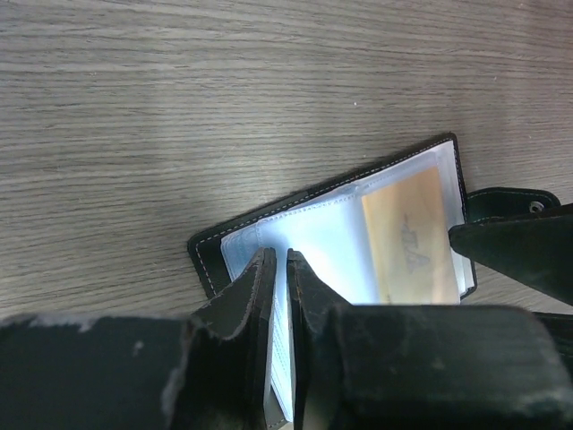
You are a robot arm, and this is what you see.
1. Camera-to-point (295, 255) range, in cm?
approximately 14 cm
2. Point (380, 116) is how far from the camera, in cm?
approximately 18 cm
3. Say how far point (363, 94) is from point (295, 255). I need it in cm.
approximately 9 cm
4. Estimate the distance between the camera and point (363, 94). I need it in cm.
approximately 17 cm
5. which is nearer, point (467, 290) or point (47, 69)
point (47, 69)
